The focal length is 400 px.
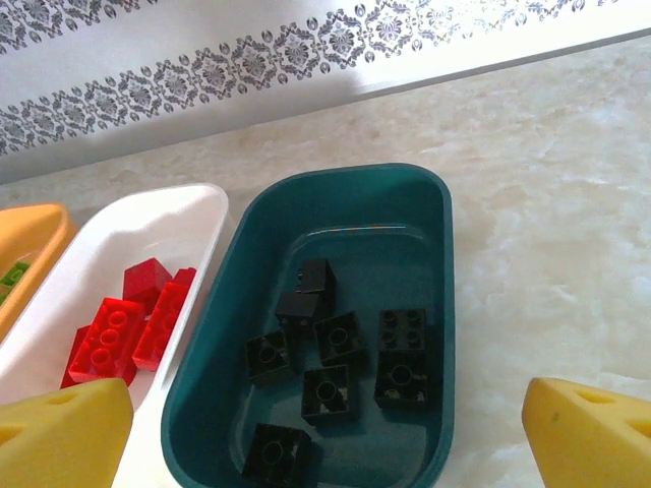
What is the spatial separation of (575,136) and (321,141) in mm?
266

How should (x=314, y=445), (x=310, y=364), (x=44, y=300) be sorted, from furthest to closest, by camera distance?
1. (x=44, y=300)
2. (x=310, y=364)
3. (x=314, y=445)

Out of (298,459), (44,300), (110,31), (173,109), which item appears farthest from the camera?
(173,109)

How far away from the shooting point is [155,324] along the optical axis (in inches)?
11.49

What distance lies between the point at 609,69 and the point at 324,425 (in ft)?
1.521

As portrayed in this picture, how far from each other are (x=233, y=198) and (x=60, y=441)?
40.6 cm

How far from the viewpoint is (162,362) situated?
10.00 inches

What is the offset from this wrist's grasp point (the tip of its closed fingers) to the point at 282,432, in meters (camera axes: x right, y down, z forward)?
(-0.027, 0.079, 0.153)

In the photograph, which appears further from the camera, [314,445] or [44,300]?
[44,300]

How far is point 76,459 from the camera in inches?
2.93

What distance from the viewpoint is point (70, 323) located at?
0.361m

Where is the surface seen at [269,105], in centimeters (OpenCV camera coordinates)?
(-8.0, -20.2, 56.4)

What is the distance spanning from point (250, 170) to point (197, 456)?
0.336m

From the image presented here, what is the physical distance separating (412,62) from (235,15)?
226mm

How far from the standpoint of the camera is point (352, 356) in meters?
0.269

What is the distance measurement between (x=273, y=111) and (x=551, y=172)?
375 millimetres

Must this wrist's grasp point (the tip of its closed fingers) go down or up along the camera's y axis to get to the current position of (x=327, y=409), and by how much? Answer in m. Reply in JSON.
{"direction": "down", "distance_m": 0.070}

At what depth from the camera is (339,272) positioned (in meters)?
0.342

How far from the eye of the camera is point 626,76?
0.410 m

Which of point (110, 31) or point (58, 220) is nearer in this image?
point (58, 220)

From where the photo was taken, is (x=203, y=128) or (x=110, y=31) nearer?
(x=110, y=31)

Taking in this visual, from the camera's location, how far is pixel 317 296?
295 mm

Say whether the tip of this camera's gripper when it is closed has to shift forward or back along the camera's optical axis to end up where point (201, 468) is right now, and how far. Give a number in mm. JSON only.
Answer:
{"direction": "forward", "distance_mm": 135}

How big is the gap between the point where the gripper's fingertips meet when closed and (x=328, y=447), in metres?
0.184

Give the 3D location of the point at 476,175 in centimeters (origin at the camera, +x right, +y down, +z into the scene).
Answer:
(14.3, -6.9, 37.8)

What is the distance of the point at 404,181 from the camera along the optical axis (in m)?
0.316

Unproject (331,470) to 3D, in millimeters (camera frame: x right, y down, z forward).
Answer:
(3, 136, 244)
